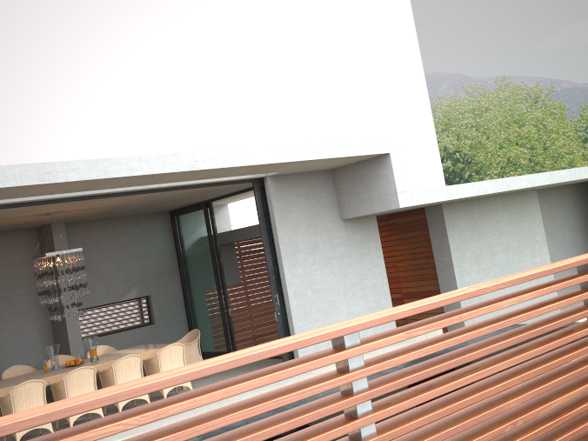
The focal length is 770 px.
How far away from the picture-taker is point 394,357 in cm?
303

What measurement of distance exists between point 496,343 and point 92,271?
1341 centimetres

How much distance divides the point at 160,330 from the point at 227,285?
76.0 inches

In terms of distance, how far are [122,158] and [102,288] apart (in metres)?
6.89

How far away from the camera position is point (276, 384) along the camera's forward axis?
12.1m

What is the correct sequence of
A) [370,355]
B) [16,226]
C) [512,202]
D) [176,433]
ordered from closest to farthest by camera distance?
[176,433]
[370,355]
[16,226]
[512,202]

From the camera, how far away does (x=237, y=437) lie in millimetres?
2594

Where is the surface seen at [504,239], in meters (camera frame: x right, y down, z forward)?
(4.53, 0.42, 16.43)

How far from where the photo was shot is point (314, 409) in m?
2.79

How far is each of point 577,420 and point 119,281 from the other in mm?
13367

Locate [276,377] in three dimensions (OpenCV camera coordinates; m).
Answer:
(-0.06, 0.54, 2.67)

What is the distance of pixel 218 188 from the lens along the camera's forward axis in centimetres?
1355

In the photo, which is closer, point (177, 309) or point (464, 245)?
point (464, 245)

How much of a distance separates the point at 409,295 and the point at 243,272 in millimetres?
4155

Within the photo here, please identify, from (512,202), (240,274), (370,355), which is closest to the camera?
(370,355)

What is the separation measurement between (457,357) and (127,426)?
4.91 feet

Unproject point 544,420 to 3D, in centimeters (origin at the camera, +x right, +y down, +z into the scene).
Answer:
(118, 94, 362)

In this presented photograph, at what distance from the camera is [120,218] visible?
53.7 ft

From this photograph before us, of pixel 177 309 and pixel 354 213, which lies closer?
pixel 354 213

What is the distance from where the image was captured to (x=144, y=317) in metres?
16.6

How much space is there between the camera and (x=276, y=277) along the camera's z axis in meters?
12.9

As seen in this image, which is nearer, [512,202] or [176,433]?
[176,433]

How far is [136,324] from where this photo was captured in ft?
54.1
